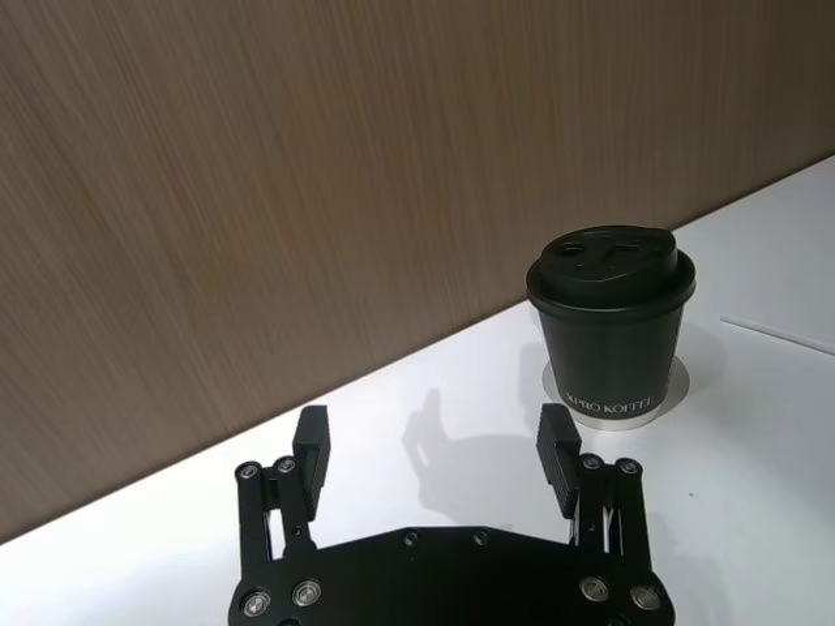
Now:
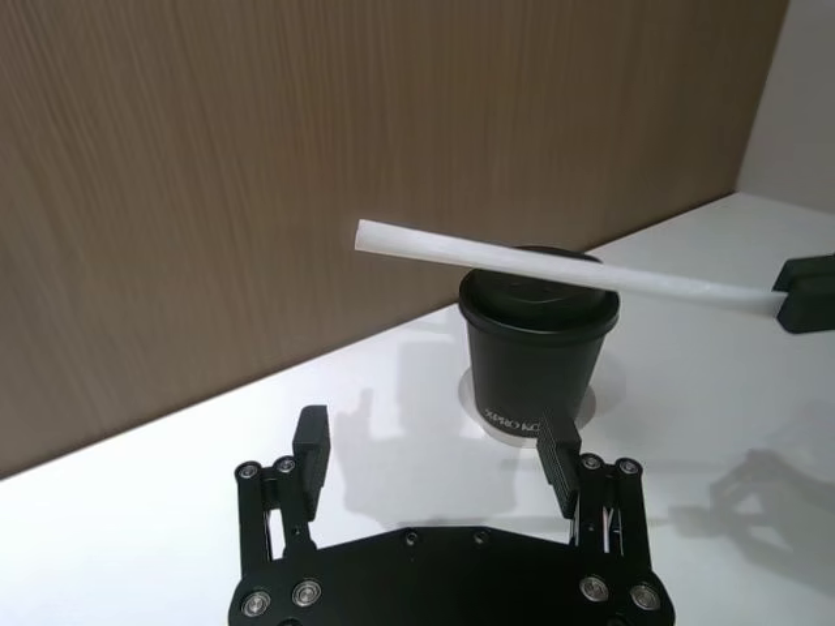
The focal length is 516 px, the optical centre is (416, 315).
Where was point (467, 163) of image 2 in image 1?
[536, 154]
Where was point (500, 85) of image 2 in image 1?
[561, 72]
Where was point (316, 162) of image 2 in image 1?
[387, 173]
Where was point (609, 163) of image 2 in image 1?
[694, 133]
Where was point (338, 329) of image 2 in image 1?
[424, 327]
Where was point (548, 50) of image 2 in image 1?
[609, 28]
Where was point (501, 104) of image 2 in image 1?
[565, 91]
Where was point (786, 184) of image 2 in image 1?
out of view
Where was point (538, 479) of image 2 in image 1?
hidden
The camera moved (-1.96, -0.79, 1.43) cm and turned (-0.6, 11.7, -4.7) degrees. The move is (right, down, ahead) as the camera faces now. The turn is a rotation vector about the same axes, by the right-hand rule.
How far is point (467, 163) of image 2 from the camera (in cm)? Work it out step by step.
Match in image 1: (536, 154)
Lens distortion: small
With the camera's turn undone = (536, 154) rotated by (0.6, -11.7, 4.7) degrees = (441, 159)
Parallax in x = 441 − 467 = -26 px
Pixels from centre = 441 − 416 = 25 px
Depth = (focal length × move right − pixels from centre × move ahead) ÷ parallax = (516 × (-1.96) − 25 × 1.43) ÷ (-26) = (-1011.36 − 35.75) ÷ (-26) = -1047.11 ÷ (-26) = 40.3 cm
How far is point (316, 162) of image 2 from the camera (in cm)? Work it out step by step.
Match in image 1: (387, 173)
Lens distortion: small
With the camera's turn undone = (387, 173) rotated by (0.6, -11.7, 4.7) degrees = (291, 156)
Parallax in x = 291 − 316 = -25 px
Pixels from centre = 291 − 416 = -125 px
Depth = (focal length × move right − pixels from centre × move ahead) ÷ parallax = (516 × (-1.96) − (-125) × 1.43) ÷ (-25) = (-1011.36 − (-178.75)) ÷ (-25) = -832.61 ÷ (-25) = 33.3 cm
